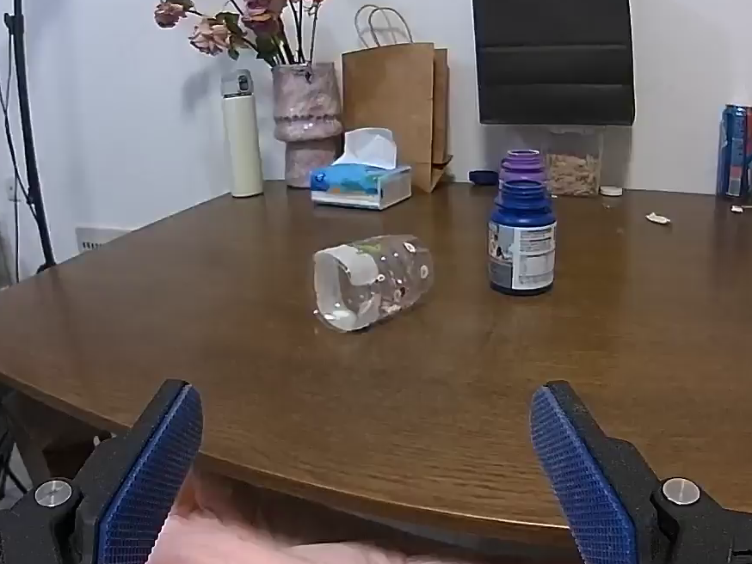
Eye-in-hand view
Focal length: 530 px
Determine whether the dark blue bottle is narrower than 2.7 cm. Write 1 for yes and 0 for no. 0
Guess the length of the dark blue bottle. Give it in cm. Approximately 10.3 cm.
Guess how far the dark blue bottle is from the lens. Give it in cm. That's 45.0 cm.
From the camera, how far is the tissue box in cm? Estimated at 81.7 cm.
